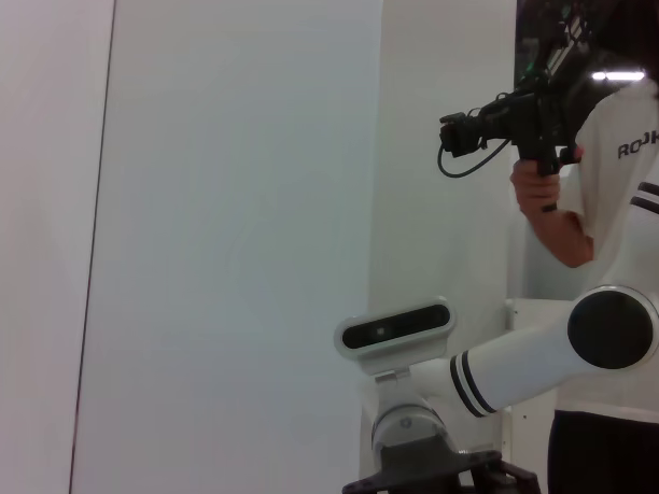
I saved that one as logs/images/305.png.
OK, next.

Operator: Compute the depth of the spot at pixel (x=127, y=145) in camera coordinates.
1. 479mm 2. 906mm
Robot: 2
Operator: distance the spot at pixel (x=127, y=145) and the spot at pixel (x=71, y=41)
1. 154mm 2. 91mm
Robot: 1
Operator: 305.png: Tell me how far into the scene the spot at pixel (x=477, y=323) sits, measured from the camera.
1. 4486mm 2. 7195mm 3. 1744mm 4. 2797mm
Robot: 3
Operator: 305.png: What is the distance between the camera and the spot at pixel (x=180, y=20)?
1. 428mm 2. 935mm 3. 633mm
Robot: 2
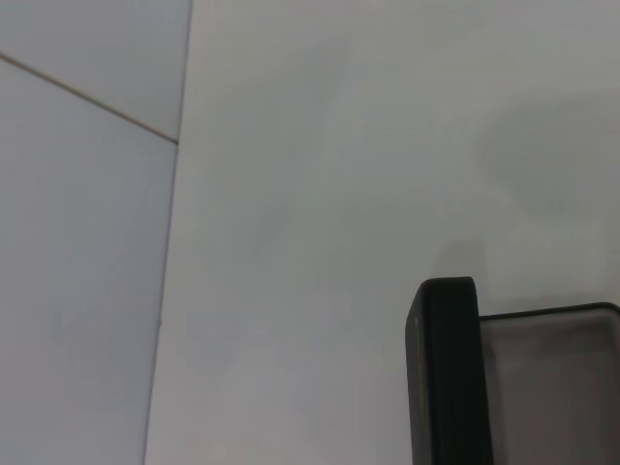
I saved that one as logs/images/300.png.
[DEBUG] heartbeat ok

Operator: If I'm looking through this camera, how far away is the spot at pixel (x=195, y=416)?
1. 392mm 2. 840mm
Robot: 1
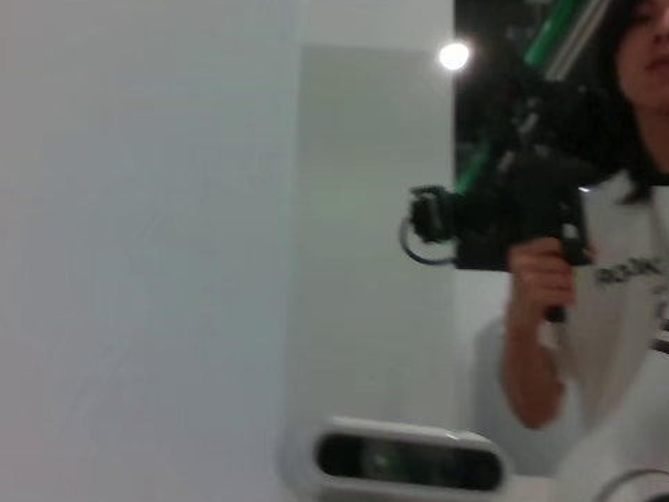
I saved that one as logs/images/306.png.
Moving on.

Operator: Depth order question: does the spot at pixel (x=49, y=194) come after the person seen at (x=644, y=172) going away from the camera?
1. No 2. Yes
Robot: 1
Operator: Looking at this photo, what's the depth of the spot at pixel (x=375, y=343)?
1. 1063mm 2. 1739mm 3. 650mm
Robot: 2
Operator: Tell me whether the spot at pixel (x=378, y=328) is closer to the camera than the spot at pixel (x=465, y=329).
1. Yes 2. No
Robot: 1
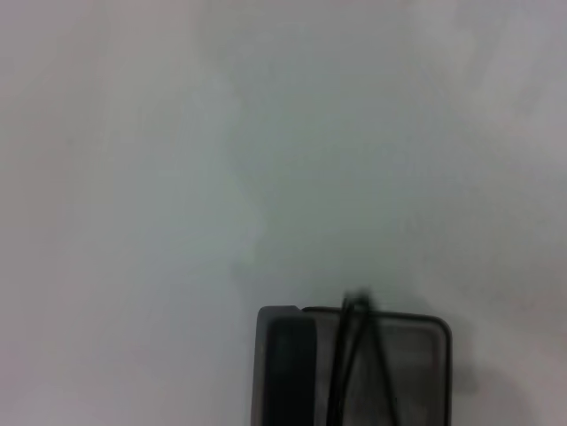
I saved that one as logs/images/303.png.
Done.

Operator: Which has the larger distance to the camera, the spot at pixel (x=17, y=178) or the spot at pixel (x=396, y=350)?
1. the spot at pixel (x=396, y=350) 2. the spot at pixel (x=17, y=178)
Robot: 2
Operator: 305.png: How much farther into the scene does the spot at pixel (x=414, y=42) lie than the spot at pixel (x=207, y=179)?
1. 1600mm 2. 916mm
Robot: 2
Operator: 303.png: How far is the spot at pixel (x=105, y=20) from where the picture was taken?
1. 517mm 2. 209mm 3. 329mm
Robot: 3
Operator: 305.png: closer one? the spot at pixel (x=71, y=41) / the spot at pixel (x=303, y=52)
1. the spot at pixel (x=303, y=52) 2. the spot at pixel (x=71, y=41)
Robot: 2
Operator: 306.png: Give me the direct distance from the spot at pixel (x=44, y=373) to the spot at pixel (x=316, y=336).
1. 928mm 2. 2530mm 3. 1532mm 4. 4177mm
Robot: 1
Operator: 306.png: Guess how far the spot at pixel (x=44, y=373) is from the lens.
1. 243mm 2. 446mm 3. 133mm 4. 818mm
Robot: 4
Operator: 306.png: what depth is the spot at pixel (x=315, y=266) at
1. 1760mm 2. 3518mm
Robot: 1
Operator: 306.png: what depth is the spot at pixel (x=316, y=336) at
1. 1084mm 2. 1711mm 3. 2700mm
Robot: 2
